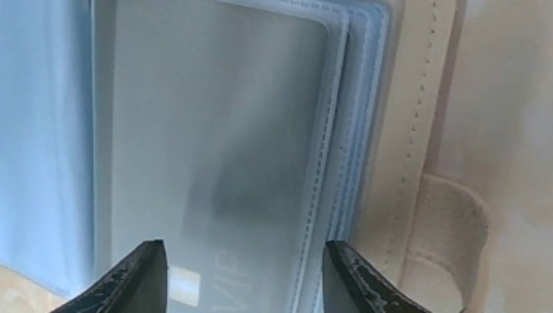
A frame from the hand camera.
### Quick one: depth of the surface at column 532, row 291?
around 144 mm

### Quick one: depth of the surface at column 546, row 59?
around 126 mm

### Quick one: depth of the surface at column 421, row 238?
around 149 mm

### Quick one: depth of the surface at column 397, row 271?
around 155 mm

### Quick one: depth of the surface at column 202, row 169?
around 157 mm

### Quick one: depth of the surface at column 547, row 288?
around 143 mm

